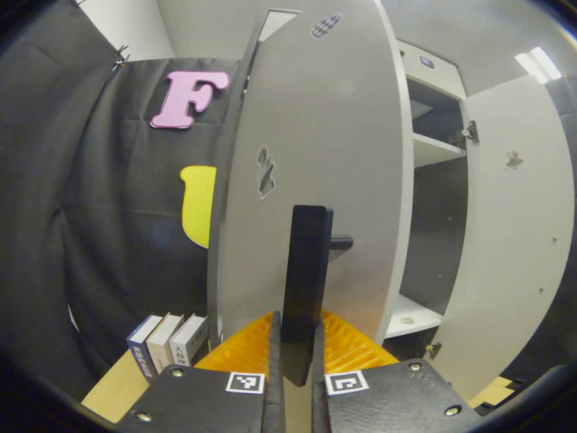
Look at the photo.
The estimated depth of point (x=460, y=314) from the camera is 0.364 m.
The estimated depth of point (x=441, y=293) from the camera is 0.461 m.
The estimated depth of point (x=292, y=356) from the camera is 0.124 m.
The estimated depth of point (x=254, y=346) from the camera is 0.097 m.
